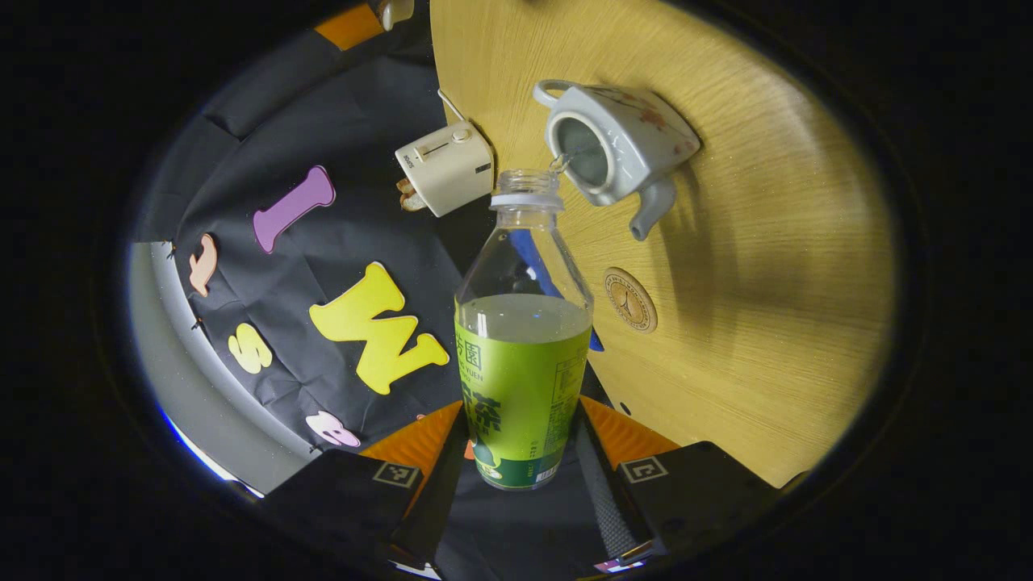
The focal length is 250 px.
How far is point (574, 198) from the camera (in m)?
0.332
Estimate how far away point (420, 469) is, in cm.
6.4
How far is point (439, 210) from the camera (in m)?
0.450
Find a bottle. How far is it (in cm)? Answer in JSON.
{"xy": [521, 295], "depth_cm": 9.0}
